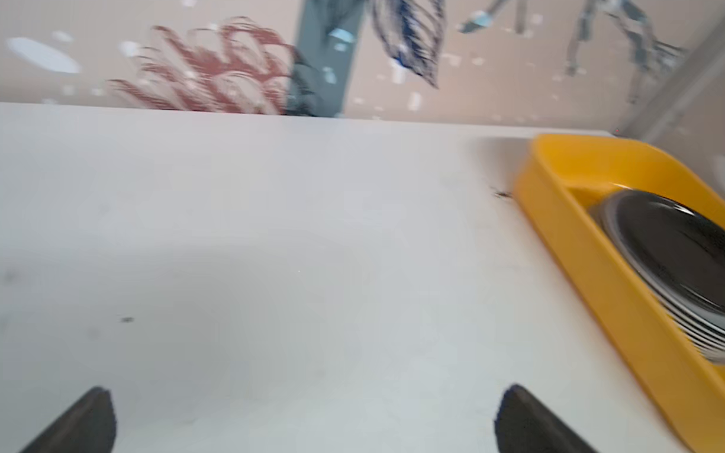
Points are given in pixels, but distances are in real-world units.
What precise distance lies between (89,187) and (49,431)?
1.158ft

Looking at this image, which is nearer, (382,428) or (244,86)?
(382,428)

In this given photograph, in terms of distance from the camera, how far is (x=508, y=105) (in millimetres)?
676

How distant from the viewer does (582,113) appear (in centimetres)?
75.1

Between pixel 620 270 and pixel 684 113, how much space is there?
1.600 feet

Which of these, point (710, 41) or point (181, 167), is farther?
point (710, 41)

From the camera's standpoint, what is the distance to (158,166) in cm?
39.4

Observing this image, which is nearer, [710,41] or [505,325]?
[505,325]

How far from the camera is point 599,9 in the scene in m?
0.592

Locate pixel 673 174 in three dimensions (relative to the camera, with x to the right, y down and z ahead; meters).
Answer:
(0.411, -0.070, 0.600)

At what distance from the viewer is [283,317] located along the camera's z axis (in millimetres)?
346

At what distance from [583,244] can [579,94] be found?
365mm

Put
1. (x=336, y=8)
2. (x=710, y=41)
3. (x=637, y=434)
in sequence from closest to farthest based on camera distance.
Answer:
(x=637, y=434) → (x=336, y=8) → (x=710, y=41)

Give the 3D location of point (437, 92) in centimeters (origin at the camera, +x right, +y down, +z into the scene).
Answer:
(10.9, -19.1, 60.6)

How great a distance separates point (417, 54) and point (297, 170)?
238mm

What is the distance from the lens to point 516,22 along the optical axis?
56.3 cm

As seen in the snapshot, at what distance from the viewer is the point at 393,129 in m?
0.578

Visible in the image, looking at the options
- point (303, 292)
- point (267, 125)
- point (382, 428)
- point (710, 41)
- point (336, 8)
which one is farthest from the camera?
point (710, 41)

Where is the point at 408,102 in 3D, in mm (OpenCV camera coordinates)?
(65, -175, 598)

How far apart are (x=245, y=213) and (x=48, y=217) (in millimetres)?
177

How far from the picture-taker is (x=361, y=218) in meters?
0.447

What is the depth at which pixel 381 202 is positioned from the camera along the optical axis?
18.67 inches

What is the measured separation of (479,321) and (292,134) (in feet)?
0.951
